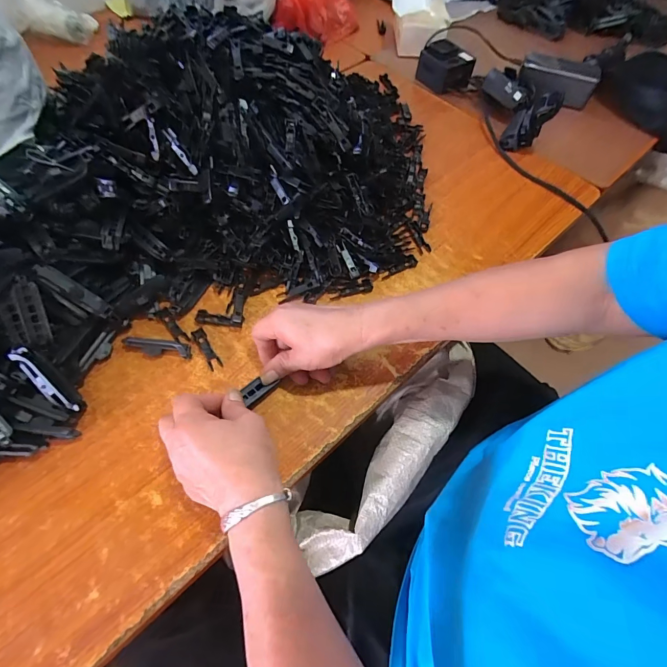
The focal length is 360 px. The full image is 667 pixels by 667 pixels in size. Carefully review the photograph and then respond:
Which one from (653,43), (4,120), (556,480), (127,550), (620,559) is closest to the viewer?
(620,559)

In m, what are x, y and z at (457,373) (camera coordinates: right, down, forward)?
(0.165, 0.053, 0.479)

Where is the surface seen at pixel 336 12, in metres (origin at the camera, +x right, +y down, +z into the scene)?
(0.006, -0.658, 0.736)

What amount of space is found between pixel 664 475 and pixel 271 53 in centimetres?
55.0

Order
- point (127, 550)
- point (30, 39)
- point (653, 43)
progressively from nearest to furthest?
point (127, 550) < point (30, 39) < point (653, 43)

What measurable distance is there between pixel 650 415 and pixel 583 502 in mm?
65

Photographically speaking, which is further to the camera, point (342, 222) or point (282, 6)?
point (282, 6)

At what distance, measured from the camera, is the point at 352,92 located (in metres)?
0.57

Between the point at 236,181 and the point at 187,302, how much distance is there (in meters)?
0.15

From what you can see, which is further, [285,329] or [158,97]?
[158,97]

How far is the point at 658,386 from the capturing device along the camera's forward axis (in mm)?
219

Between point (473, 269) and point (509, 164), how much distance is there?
0.767 feet

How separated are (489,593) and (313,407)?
212mm

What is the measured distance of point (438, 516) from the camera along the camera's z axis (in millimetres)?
372

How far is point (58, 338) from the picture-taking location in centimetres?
36.4

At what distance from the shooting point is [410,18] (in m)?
0.67

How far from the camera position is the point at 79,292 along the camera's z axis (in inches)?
14.26

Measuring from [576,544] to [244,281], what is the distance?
1.287 ft

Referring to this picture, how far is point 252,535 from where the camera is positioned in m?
0.24

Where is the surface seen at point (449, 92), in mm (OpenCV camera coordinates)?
(211, -440, 657)

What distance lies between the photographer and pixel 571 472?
232mm

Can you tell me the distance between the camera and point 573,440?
24.2 cm

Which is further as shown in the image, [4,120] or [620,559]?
[4,120]
